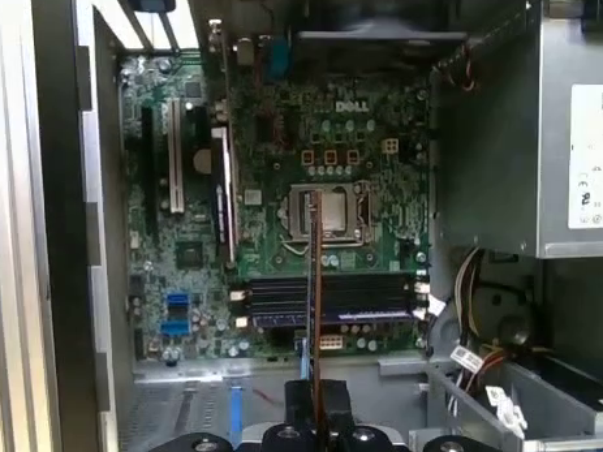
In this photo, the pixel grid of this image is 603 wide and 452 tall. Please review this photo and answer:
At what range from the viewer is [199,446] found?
10.3cm

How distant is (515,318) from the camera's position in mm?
456

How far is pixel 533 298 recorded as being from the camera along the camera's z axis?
45.6cm

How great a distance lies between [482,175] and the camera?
0.359 meters

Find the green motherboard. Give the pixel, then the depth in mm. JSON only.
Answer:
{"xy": [378, 138], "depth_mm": 425}

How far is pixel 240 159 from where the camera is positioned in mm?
413

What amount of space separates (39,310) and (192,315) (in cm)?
13.0

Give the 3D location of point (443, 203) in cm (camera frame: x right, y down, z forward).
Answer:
(11.5, -1.7, 42.6)

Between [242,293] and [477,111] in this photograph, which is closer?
[477,111]

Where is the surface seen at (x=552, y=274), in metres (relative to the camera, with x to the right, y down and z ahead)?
(0.213, 0.041, 0.445)

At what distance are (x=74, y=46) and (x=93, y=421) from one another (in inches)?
7.37

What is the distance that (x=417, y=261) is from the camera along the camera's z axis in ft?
1.420

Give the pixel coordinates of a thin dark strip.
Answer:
[317, 279]

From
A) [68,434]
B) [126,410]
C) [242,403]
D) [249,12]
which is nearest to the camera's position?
[68,434]

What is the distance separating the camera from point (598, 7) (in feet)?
0.917

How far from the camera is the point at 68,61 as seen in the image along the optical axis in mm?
245

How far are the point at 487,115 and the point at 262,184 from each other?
0.564ft

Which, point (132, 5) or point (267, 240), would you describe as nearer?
point (132, 5)

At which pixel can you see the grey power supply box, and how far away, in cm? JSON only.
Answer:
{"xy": [586, 138], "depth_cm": 29.4}

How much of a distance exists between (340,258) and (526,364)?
161mm
